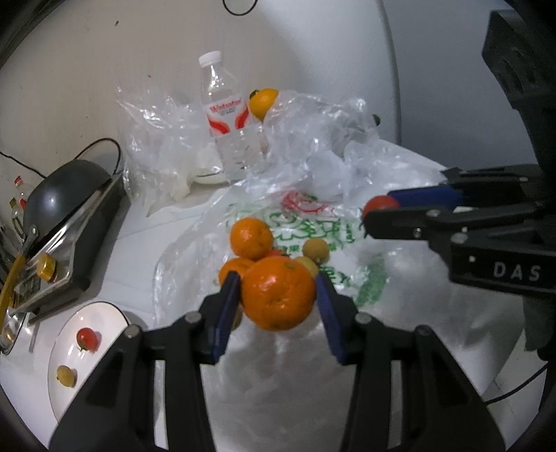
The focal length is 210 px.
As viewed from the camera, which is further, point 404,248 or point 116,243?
point 116,243

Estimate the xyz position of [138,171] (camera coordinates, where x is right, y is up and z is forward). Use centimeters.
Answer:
(-24.3, 9.4, 31.1)

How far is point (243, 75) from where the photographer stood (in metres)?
0.484

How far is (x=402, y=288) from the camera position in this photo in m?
0.151

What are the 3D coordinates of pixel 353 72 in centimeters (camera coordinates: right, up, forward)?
(26.4, 52.0, 55.7)

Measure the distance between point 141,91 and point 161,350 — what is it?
0.628 metres

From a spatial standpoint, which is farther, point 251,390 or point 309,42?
point 309,42

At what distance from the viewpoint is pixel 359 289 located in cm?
16.5

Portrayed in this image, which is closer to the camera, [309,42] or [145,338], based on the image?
[145,338]

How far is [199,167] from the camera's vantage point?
341mm

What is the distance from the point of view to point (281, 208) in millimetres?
247

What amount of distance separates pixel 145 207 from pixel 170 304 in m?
0.299

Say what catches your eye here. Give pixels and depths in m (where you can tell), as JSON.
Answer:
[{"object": "orange mandarin", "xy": [278, 293], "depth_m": 0.103}, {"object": "printed plastic bag", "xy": [312, 222], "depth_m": 0.238}, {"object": "white plate", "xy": [69, 368]}]

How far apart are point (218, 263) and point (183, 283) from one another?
0.154 feet

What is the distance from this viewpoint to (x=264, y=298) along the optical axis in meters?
0.103

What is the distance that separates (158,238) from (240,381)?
25.2cm

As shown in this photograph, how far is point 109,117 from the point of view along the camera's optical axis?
405 millimetres

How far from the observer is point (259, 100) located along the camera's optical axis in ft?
1.483
